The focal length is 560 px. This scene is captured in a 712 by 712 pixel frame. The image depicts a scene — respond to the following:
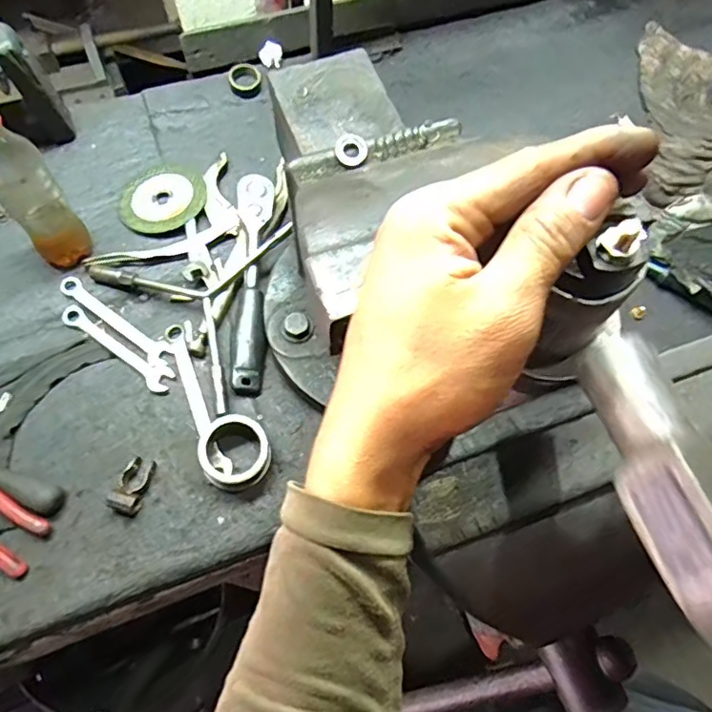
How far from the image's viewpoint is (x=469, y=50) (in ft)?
2.521

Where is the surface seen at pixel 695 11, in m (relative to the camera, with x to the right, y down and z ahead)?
(0.491, -0.498, 0.803)

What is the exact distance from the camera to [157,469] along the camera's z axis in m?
0.523

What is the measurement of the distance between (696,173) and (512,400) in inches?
21.87

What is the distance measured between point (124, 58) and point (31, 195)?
648 millimetres

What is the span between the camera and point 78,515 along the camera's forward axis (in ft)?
1.673

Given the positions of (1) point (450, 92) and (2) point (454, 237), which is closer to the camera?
(2) point (454, 237)

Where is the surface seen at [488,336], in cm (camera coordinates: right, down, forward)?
(4.3, -0.6, 18.2)

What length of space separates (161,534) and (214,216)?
34.6cm

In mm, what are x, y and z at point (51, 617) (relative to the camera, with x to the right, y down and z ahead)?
(-262, 225, 476)

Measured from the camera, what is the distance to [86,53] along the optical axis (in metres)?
0.886

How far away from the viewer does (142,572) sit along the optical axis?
488 mm

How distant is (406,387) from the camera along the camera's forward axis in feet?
0.624

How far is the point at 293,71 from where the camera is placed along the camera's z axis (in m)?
0.521

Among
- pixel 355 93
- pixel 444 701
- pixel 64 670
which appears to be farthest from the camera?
pixel 64 670

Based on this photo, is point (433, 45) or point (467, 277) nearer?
point (467, 277)

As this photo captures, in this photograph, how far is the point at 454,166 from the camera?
35.7 cm

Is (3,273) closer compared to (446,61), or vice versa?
(3,273)

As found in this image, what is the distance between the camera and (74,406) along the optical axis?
0.550 meters

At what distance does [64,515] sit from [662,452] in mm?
513

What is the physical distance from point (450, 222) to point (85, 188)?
59.3cm

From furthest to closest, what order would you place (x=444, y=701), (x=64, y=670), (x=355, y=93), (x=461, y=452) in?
(x=64, y=670) > (x=355, y=93) > (x=444, y=701) > (x=461, y=452)

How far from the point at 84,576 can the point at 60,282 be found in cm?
30.0
